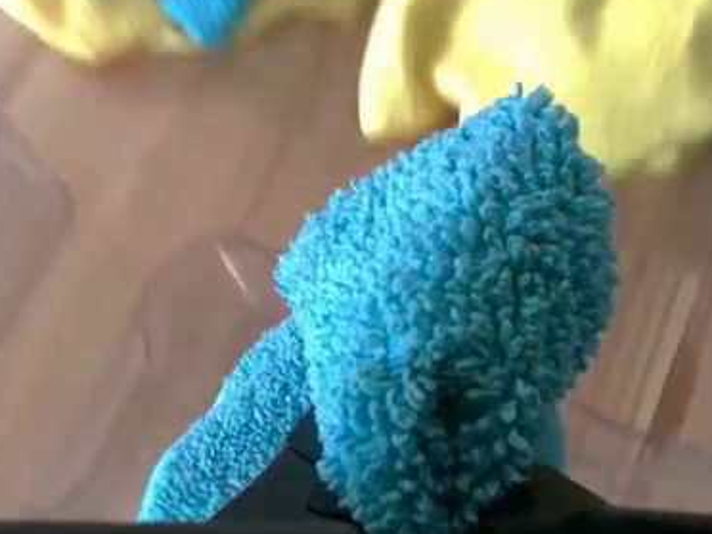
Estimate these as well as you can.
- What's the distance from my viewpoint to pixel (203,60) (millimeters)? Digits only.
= 362
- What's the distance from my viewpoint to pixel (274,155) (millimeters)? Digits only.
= 352
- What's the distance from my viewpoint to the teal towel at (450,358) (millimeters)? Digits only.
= 69
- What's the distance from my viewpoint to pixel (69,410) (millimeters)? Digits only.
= 317
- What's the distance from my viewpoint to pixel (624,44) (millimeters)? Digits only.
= 297
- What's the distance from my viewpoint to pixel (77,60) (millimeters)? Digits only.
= 358
